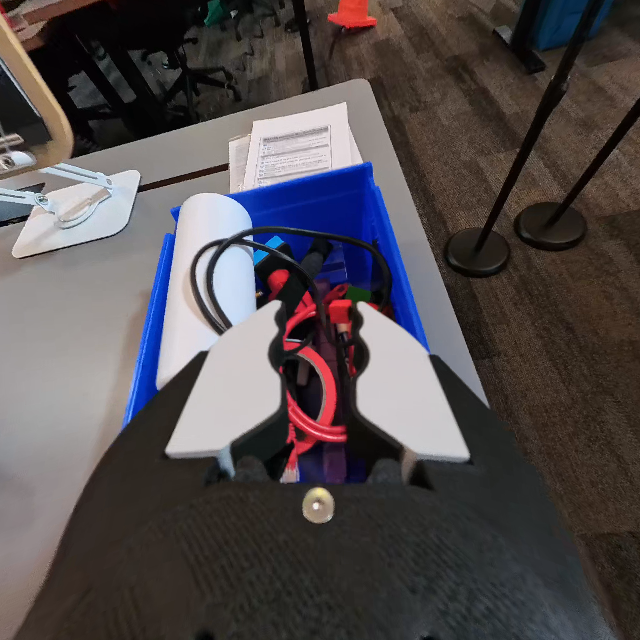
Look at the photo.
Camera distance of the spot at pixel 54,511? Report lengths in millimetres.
Roughly 272 mm.
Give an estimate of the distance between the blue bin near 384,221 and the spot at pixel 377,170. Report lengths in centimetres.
It comes to 22 cm.
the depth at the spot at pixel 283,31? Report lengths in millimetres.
I'd say 2415 mm.
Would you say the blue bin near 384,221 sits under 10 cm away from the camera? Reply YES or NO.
NO
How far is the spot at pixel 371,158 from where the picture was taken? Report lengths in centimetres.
Roughly 41 cm from the viewpoint.
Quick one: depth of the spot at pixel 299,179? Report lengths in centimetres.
About 27 cm from the camera.
